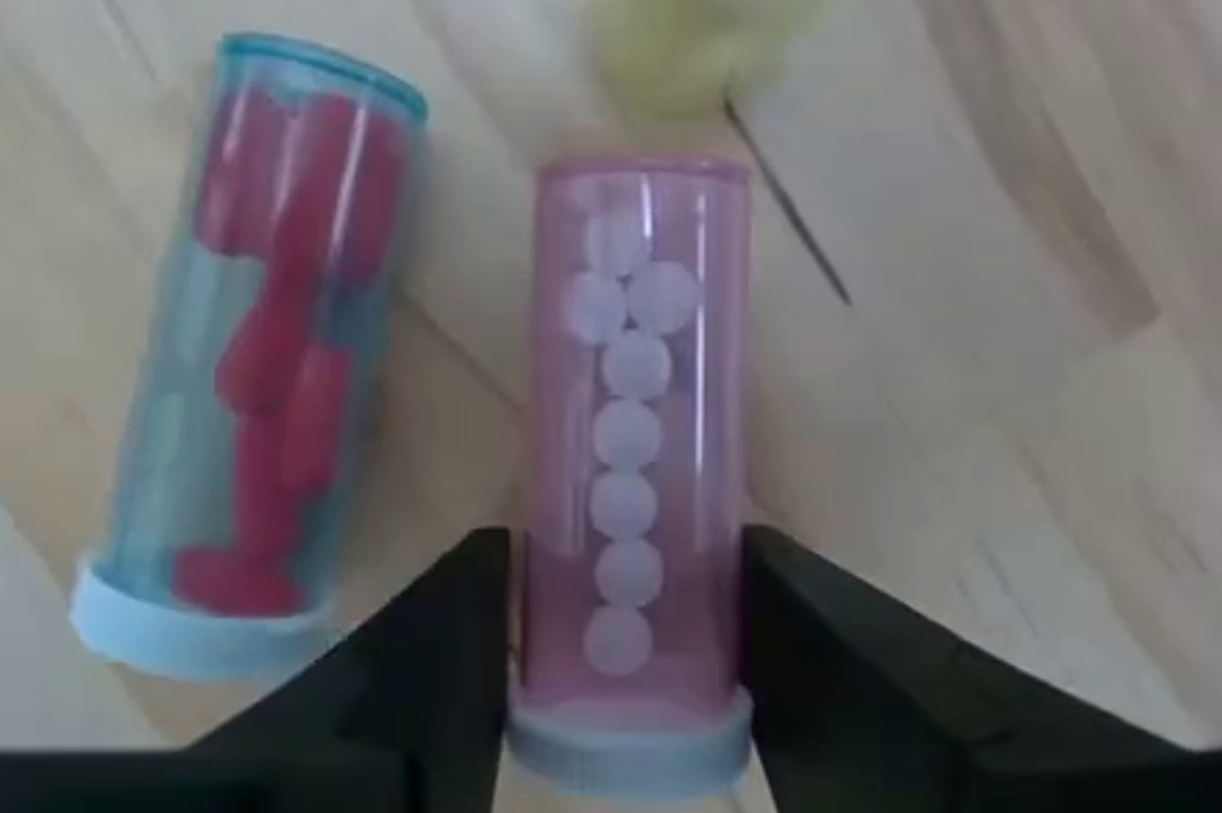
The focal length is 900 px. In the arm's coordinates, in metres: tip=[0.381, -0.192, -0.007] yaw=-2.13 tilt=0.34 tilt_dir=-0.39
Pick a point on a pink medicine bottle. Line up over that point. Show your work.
Pink medicine bottle: at (633, 432)
Spot straight below the gripper: (619, 565)
Error right in the image ≈ 0.000 m
Error up in the image ≈ 0.017 m
Image right, in the arm's axes = (cos(yaw), sin(yaw)) = (cos(-2.13), sin(-2.13)) = (-0.531, -0.848)
Image up, in the arm's axes = (-sin(yaw), cos(yaw)) = (0.848, -0.531)
Move = error right × image right + error up × image up = 0.000 × (-0.531, -0.848) + 0.017 × (0.848, -0.531) = (0.014, -0.009) m
Target = tip + move = (0.381, -0.192) + (0.014, -0.009) = (0.395, -0.201) m
Length of the move = √(0.014² + (-0.009)²) = 0.017 m
Lined up before moving (within 0.02 m)? 0.017 < 0.02, so yes
